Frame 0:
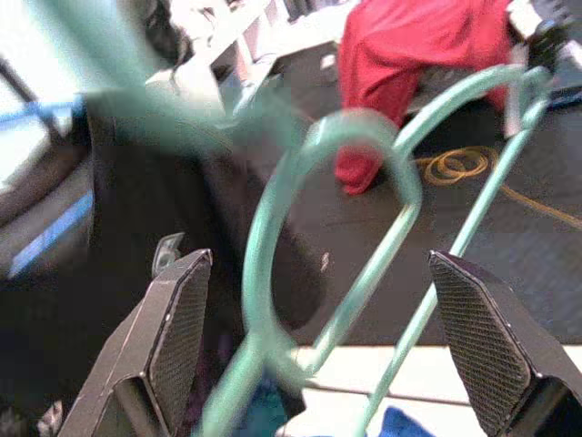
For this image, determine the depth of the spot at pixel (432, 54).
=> approx. 97 cm
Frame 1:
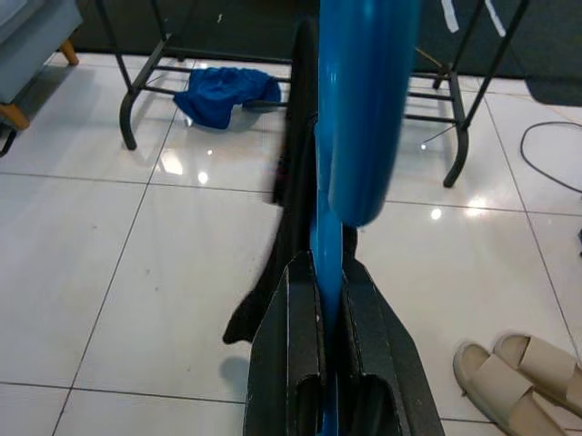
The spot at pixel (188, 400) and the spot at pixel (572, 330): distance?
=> approx. 89 cm
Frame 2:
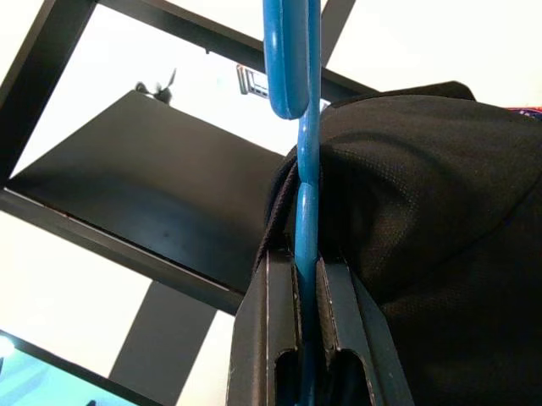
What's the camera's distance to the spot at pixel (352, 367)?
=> approx. 6 cm
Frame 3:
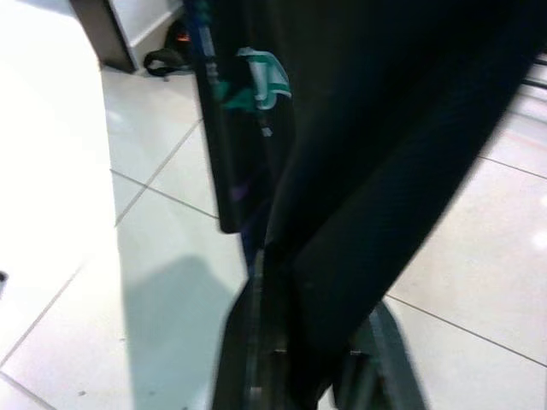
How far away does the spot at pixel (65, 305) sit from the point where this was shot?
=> approx. 84 cm
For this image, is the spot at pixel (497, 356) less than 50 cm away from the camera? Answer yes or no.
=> no
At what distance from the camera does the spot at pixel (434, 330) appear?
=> approx. 82 cm
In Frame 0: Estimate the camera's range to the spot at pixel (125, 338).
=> approx. 7 cm
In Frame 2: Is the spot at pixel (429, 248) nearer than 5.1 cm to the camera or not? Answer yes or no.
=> no
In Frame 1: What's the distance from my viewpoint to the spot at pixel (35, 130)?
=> approx. 115 cm
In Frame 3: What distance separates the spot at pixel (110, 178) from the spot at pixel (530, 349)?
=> approx. 117 cm
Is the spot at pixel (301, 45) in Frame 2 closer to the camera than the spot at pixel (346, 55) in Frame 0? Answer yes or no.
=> yes
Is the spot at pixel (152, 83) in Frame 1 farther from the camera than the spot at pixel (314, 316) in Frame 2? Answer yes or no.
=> yes
